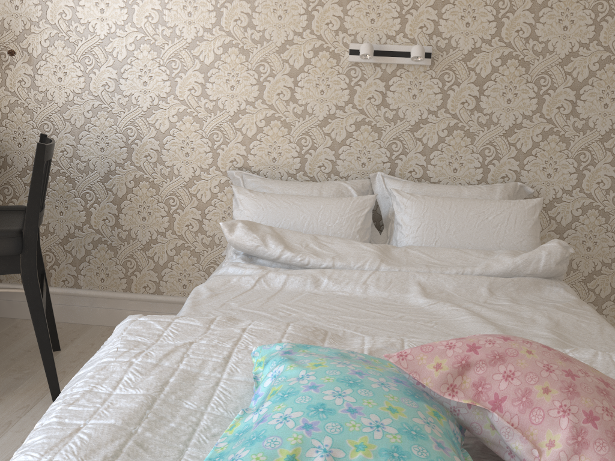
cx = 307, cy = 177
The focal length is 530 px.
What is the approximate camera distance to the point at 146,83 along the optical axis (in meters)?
2.21

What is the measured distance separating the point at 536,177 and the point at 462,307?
946 mm

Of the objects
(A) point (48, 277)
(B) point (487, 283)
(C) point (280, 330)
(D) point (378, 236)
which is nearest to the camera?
(C) point (280, 330)

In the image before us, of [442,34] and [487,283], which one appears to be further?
[442,34]

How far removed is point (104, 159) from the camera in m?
2.27

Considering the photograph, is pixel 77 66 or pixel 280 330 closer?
pixel 280 330

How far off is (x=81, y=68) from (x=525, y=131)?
184 cm

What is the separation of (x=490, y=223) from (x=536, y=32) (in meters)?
0.80

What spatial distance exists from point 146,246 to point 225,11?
1.05 metres

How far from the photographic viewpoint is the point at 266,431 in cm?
65

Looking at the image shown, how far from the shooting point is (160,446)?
0.77 meters

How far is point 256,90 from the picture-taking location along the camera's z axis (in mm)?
2182

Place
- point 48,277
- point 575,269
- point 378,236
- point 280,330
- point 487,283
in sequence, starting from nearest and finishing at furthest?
point 280,330
point 487,283
point 378,236
point 575,269
point 48,277

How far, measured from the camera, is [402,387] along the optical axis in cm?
73

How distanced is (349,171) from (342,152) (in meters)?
0.08

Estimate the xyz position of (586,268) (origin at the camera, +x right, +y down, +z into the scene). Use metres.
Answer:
(1.14, 0.37, 2.16)

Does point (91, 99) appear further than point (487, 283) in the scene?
Yes

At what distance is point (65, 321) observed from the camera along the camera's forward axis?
2.37 m

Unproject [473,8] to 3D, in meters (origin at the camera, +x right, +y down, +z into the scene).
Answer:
(0.65, -0.66, 2.07)

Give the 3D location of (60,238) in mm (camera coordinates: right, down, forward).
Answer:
(-1088, 268, 2333)

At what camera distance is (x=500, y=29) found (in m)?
2.07

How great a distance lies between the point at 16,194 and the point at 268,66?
1.25 metres

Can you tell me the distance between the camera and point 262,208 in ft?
6.28
